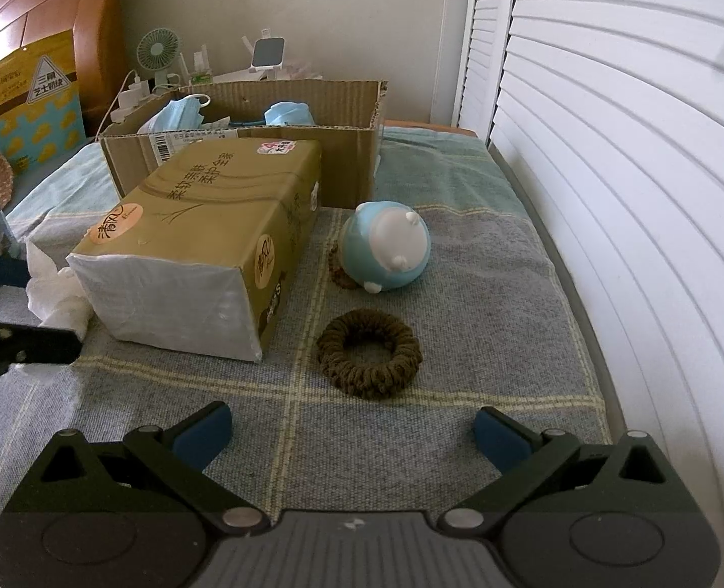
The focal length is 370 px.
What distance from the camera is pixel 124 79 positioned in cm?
71.9

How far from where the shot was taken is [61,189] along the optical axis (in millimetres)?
326

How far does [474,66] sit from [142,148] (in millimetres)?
697

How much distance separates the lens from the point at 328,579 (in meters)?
0.041

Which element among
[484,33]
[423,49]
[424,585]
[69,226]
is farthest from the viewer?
[423,49]

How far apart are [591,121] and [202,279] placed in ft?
0.856

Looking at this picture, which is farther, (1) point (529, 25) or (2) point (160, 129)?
(1) point (529, 25)

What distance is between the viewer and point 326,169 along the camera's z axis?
0.245 metres

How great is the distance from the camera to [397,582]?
0.132ft

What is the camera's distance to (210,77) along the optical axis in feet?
2.237

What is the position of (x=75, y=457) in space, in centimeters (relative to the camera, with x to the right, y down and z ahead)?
(-6.4, 3.5, 6.0)

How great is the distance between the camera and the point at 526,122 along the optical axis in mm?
330

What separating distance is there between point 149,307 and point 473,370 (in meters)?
0.151

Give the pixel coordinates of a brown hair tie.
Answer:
[369,354]

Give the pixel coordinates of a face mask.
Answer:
[181,114]

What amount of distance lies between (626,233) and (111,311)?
279 millimetres

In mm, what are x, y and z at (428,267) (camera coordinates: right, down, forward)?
(38, -16, 215)

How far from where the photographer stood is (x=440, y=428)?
0.486 ft

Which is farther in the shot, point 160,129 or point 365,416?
point 160,129

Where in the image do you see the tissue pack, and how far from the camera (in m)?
(190,258), 0.134 m
